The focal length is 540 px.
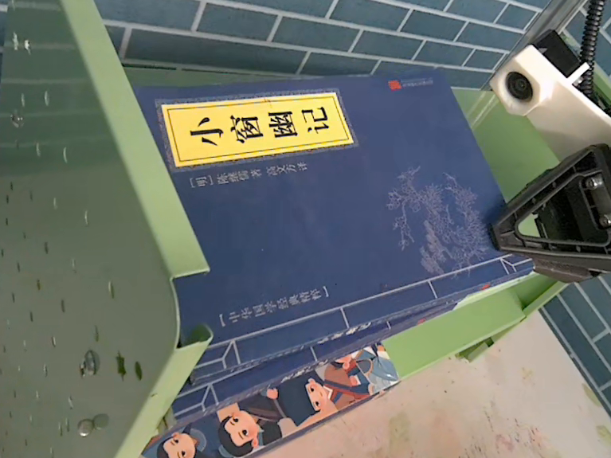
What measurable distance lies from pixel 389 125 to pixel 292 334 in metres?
0.13

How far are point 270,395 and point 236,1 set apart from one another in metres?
0.37

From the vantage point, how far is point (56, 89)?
227 millimetres

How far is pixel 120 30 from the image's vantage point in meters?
0.53

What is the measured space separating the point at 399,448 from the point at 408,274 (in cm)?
40.5

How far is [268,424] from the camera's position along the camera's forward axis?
380 mm

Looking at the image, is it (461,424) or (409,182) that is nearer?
(409,182)

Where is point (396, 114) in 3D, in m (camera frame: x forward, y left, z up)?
(0.301, -0.054, 0.061)

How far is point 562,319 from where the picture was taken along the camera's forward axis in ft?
2.91

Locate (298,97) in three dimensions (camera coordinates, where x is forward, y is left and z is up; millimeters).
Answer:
(287, 2, 66)

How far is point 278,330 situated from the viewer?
22.6cm

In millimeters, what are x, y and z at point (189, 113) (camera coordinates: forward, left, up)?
(261, 53, 52)

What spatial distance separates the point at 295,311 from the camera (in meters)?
0.23

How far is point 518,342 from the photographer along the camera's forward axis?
782 millimetres

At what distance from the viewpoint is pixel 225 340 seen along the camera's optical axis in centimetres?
21.9

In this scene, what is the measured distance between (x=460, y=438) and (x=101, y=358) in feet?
1.72

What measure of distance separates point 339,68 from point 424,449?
1.476ft

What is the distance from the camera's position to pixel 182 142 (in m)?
0.25

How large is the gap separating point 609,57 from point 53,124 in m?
0.80

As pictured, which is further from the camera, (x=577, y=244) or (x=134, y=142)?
(x=577, y=244)

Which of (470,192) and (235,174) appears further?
(470,192)

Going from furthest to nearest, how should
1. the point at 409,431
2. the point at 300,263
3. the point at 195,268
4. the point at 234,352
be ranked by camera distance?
the point at 409,431 → the point at 300,263 → the point at 234,352 → the point at 195,268

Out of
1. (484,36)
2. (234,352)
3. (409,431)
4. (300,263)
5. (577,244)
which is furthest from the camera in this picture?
(484,36)
